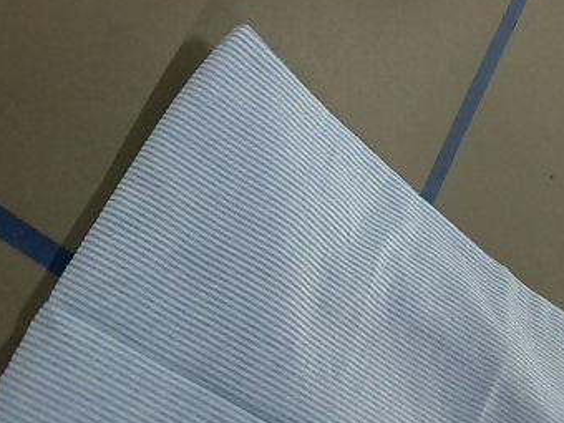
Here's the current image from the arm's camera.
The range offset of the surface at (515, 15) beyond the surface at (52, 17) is fourteen centimetres.
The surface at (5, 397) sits twenty-seven centimetres from the camera.
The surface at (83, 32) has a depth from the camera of thirty centimetres.
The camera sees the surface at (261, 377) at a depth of thirty-three centimetres.
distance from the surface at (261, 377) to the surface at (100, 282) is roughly eight centimetres
